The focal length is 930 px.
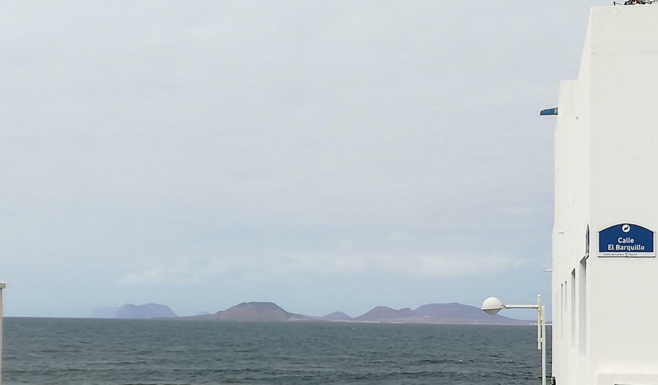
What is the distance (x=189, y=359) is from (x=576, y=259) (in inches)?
2537

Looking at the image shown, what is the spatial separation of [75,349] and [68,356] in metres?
8.80

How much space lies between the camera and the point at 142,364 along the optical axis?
6488 centimetres

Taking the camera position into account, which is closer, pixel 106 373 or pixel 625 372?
pixel 625 372

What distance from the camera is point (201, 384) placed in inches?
1996

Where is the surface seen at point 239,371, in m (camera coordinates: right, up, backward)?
(-5.86, -11.67, -60.81)

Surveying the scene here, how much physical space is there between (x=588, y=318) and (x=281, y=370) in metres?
55.6

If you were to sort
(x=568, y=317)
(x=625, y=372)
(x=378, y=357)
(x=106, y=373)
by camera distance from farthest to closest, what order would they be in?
1. (x=378, y=357)
2. (x=106, y=373)
3. (x=568, y=317)
4. (x=625, y=372)

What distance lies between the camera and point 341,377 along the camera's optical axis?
186 ft

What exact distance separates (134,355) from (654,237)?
70.7 m

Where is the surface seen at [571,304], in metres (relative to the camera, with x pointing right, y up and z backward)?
(2.62, -1.21, -10.05)

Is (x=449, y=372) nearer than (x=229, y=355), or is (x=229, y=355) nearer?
(x=449, y=372)

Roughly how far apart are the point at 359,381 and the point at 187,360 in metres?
20.6

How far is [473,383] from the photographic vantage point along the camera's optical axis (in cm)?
5247

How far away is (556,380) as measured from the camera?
1439cm

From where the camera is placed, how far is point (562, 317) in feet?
41.9

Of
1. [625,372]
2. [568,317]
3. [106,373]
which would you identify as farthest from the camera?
[106,373]

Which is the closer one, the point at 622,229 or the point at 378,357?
the point at 622,229

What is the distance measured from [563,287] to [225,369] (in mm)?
51988

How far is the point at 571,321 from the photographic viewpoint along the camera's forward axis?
10.2 m

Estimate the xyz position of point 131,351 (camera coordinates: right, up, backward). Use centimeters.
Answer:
(-1675, -1352, -7906)

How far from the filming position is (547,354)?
69750 mm

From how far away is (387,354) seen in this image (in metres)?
79.4
